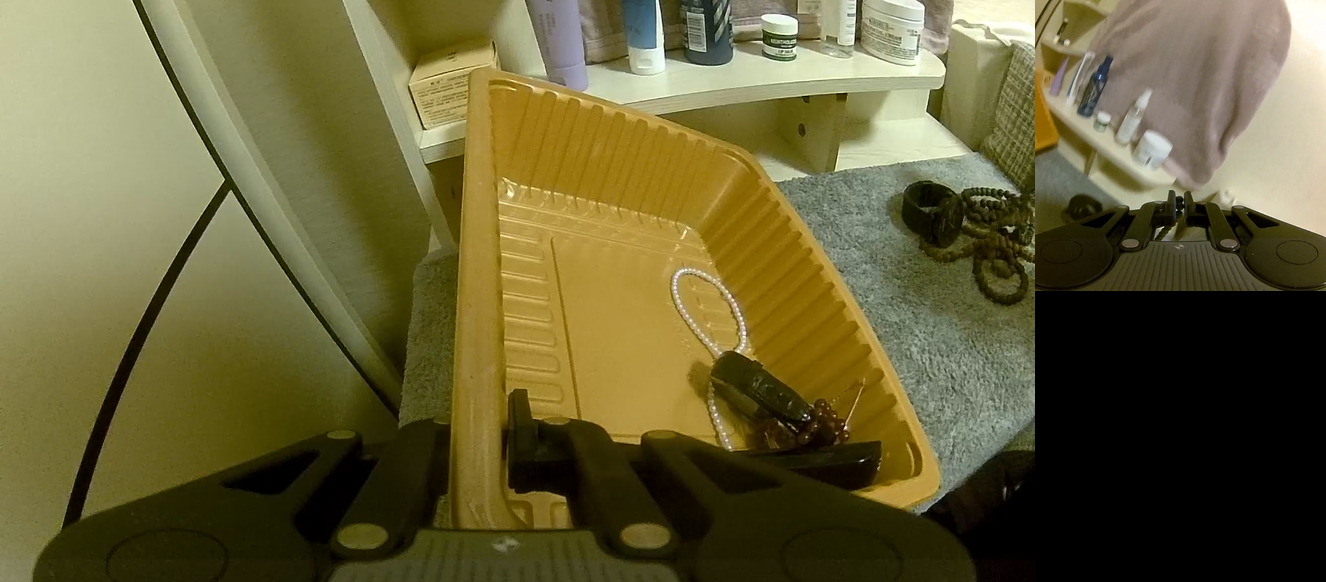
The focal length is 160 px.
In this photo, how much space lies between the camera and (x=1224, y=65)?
0.982ft

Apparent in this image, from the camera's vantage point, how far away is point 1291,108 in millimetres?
335

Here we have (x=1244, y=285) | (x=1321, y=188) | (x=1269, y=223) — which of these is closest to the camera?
(x=1244, y=285)

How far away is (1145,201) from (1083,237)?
1.160ft

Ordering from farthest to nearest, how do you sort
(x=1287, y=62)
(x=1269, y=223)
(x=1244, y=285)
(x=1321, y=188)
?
(x=1321, y=188) > (x=1287, y=62) > (x=1269, y=223) > (x=1244, y=285)

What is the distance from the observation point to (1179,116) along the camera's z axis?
1.121ft

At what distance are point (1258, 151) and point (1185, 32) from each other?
1.051ft

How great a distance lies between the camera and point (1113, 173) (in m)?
0.397

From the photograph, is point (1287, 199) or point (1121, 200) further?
point (1287, 199)

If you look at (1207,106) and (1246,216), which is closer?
(1246,216)

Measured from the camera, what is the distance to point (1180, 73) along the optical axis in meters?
0.320

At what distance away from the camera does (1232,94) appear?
31.2 centimetres

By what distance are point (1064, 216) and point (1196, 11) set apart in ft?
1.556

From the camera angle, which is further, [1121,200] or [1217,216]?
[1121,200]

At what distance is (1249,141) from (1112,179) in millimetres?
343

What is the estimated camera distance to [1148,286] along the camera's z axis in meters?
0.034

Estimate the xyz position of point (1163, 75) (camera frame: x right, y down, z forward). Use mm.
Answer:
(-36, -146, 326)

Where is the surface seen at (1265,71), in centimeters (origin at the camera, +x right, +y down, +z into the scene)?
(17.6, -15.5, 29.2)

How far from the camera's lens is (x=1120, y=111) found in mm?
359

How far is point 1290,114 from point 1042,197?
21.76 inches

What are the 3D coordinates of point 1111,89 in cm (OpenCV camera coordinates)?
(-15.7, -13.0, 34.8)

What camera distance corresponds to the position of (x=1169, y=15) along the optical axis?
0.940ft

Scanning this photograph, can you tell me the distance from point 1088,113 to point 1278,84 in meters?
0.449
